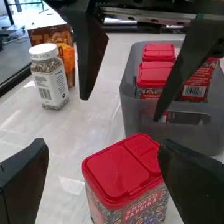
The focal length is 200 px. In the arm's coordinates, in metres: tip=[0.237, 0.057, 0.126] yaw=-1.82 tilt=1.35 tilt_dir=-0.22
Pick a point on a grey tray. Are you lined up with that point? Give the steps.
Grey tray: pixel (222, 118)
Going straight down, the gripper lands at: (106, 192)
Offset right in the image ≈ 0.131 m
Offset up in the image ≈ 0.094 m
Image right, in the arm's axes = (cos(yaw), sin(yaw)) = (cos(-1.82), sin(-1.82)) = (-0.247, -0.969)
Image up, in the arm's axes = (-sin(yaw), cos(yaw)) = (0.969, -0.247)
Move = offset right × image right + offset up × image up = 0.131 × (-0.247, -0.969) + 0.094 × (0.969, -0.247) = (0.059, -0.150) m
Target = tip + move = (0.237, 0.057) + (0.059, -0.150) = (0.296, -0.093) m
Distance to move = √(0.059² + (-0.150)²) = 0.161 m
Lined up (within 0.02 m)? 0.161 ≥ 0.02, so no
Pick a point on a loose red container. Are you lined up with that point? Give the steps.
Loose red container: pixel (127, 174)
Going straight down, the gripper lands at: (106, 192)
Offset right in the image ≈ 0.015 m
Offset up in the image ≈ 0.012 m
Image right, in the arm's axes = (cos(yaw), sin(yaw)) = (cos(-1.82), sin(-1.82)) = (-0.247, -0.969)
Image up, in the arm's axes = (-sin(yaw), cos(yaw)) = (0.969, -0.247)
Move = offset right × image right + offset up × image up = 0.015 × (-0.247, -0.969) + 0.012 × (0.969, -0.247) = (0.008, -0.017) m
Target = tip + move = (0.237, 0.057) + (0.008, -0.017) = (0.245, 0.040) m
Distance to move = √(0.008² + (-0.017)²) = 0.019 m
Lined up (within 0.02 m)? 0.019 < 0.02, so yes
